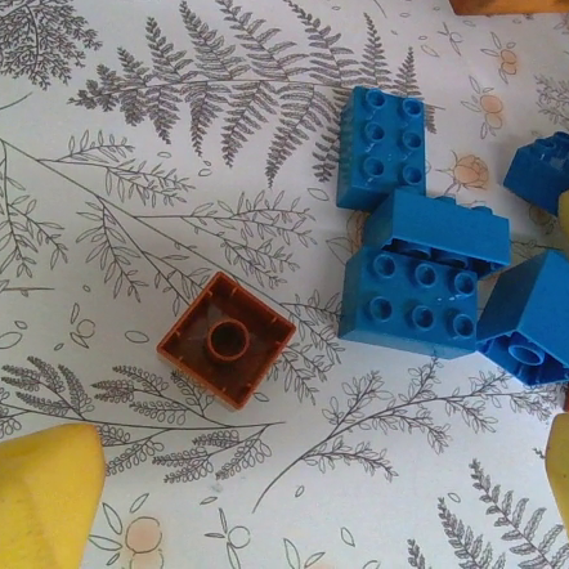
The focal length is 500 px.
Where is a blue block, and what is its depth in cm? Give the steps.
Pixel: (382, 125)
Opposite edges: (340, 147), (424, 151)
Span in the image = sqrt((424 - 340)^2 + (151 - 147)^2) = 84 px
True span ≈ 3.4 cm
Depth = focal length * true span / span in the image = 500 * 3.4 / 84 = 20.2 cm
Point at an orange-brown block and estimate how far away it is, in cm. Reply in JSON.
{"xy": [228, 337], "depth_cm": 16.6}
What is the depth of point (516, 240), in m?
0.229
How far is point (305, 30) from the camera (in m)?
0.236
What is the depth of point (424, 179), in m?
0.198
